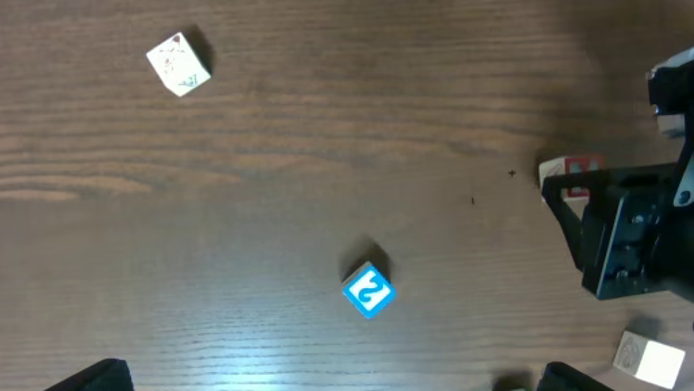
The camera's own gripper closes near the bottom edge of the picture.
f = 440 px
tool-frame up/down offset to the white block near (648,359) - Down by 161 mm
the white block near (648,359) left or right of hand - Right
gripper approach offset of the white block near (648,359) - 182 mm
